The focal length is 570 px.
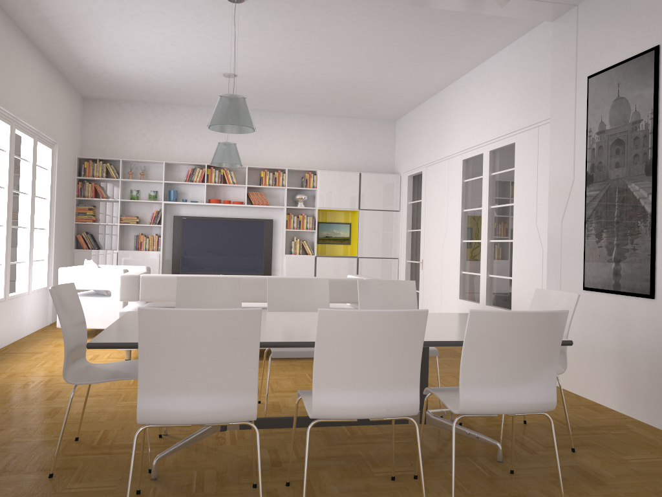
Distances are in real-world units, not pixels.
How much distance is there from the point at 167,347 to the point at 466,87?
6.31 m

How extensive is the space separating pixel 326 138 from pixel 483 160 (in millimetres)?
3880

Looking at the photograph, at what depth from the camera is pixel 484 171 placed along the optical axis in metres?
6.95

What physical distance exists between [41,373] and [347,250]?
598cm

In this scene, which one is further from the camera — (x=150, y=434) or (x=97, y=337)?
(x=150, y=434)

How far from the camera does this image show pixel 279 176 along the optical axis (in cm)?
977

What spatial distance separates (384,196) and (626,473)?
7234 millimetres

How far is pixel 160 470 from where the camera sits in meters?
2.96

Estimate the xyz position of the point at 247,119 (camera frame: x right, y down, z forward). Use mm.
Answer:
(-765, -1077, 5278)

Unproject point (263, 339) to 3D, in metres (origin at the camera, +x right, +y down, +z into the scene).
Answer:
(-0.33, 0.50, 2.77)

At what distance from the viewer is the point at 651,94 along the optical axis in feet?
13.3

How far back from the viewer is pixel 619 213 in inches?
171

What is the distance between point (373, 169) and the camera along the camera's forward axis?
1040cm

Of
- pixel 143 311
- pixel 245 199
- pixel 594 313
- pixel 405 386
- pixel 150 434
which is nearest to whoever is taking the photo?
pixel 143 311

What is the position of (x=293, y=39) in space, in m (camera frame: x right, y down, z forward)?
(-0.43, -2.22, 6.48)

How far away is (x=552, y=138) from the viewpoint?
5276 mm

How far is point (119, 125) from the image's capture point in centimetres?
954

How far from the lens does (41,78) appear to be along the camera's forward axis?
7.17 meters

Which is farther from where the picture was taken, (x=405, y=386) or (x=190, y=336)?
(x=405, y=386)

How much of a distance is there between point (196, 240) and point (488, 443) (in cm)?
699

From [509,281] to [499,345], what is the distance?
406 centimetres

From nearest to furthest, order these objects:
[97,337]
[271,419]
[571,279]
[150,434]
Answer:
[97,337], [271,419], [150,434], [571,279]

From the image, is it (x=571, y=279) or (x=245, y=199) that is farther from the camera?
(x=245, y=199)
